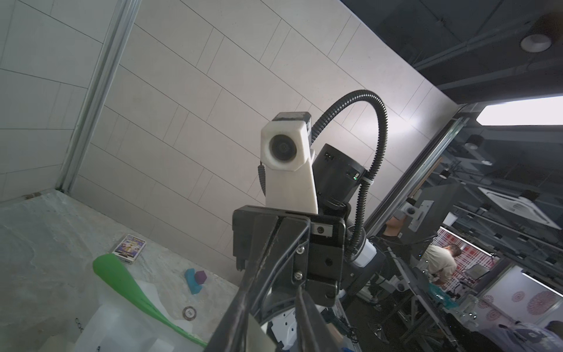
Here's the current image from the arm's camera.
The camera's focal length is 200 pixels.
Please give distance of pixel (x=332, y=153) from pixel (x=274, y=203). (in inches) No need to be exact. Around 4 in
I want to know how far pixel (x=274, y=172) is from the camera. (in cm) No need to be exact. Around 19 cm
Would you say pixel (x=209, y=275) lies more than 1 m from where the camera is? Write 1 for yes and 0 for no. 0
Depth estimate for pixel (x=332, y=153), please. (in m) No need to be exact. Around 0.25 m
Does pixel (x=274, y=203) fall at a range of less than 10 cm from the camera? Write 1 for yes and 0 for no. 0
